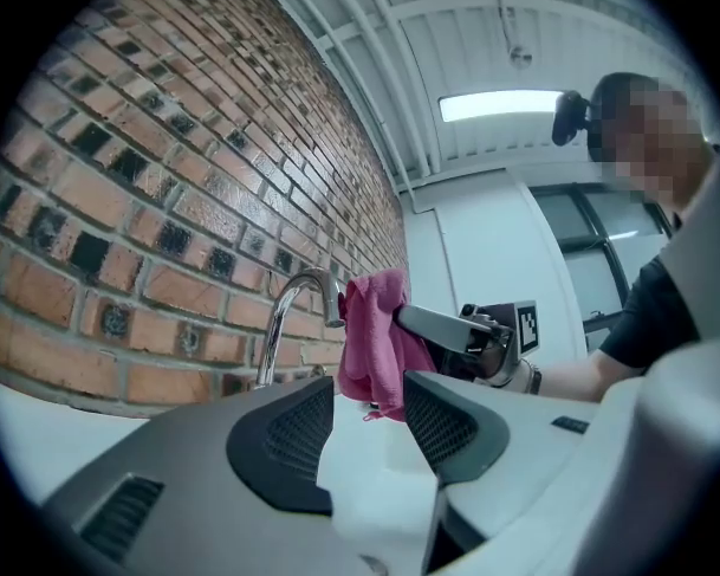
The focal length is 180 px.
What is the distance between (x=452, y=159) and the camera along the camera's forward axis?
1.682m

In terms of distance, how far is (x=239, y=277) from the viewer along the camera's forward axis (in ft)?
0.879

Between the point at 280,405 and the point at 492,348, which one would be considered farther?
the point at 492,348

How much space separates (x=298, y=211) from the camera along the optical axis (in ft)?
1.367

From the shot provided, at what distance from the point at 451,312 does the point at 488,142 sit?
1945 millimetres

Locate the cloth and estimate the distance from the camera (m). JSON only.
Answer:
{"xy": [373, 343], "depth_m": 0.146}

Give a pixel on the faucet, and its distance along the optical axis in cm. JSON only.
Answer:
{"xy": [277, 324], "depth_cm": 23.5}

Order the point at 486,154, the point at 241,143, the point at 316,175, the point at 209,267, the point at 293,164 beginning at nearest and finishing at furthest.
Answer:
the point at 209,267, the point at 241,143, the point at 293,164, the point at 316,175, the point at 486,154

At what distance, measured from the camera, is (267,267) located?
0.323m

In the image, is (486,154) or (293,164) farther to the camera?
(486,154)

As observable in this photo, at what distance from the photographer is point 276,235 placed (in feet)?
1.141

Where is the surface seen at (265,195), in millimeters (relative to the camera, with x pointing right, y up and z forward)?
(-199, 193, 327)

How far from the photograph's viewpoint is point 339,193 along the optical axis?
24.52 inches

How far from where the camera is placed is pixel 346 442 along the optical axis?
284 mm

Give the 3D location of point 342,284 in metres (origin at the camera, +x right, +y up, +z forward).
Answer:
(-0.056, 0.011, 0.561)

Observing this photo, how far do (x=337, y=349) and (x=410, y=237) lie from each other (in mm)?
1603

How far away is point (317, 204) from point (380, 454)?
623mm

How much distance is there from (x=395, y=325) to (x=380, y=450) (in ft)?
0.956

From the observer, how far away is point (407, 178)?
1.602 m
